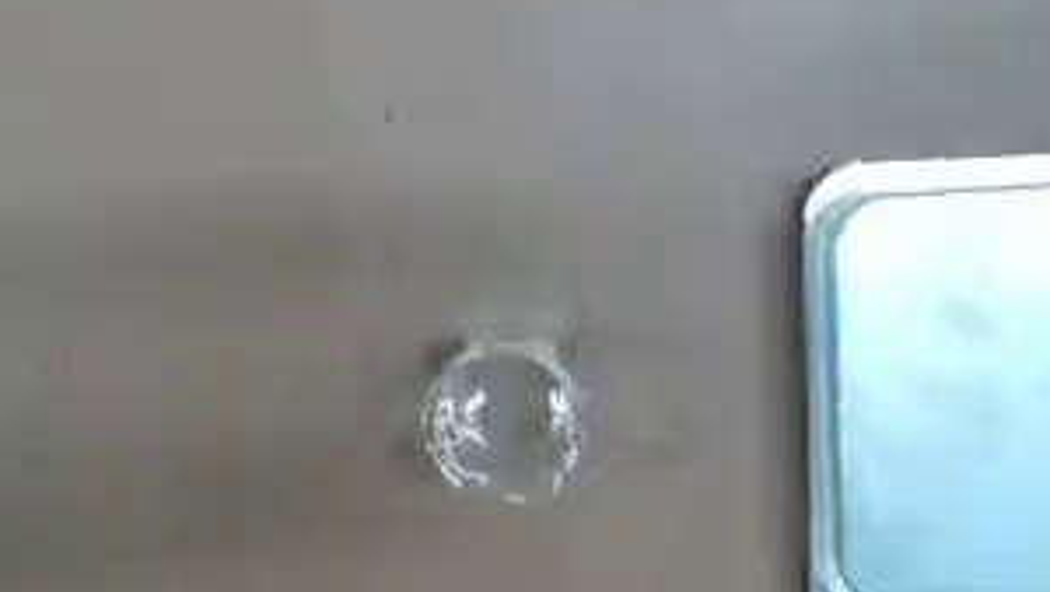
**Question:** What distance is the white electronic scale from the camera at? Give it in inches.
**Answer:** 17.4 inches

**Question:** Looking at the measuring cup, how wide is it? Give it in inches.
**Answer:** 2.2 inches

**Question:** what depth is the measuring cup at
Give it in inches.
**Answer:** 18.9 inches

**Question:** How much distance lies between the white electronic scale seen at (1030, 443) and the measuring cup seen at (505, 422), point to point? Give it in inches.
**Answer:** 6.9 inches

